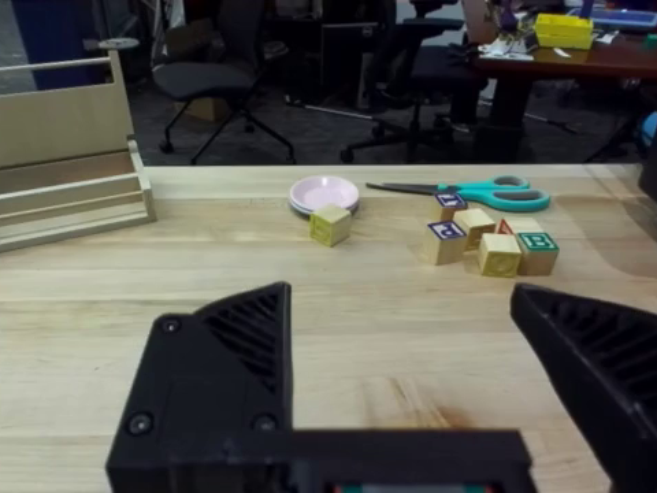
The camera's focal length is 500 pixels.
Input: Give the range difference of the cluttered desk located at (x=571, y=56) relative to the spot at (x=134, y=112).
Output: -172 centimetres
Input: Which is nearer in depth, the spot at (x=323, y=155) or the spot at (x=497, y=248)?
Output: The spot at (x=497, y=248)
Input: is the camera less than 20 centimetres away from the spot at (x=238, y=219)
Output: No
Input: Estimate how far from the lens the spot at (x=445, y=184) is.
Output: 61 centimetres
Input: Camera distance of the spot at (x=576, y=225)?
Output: 57 centimetres
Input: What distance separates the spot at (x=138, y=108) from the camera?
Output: 336 centimetres
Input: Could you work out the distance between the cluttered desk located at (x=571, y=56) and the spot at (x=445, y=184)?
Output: 122 centimetres
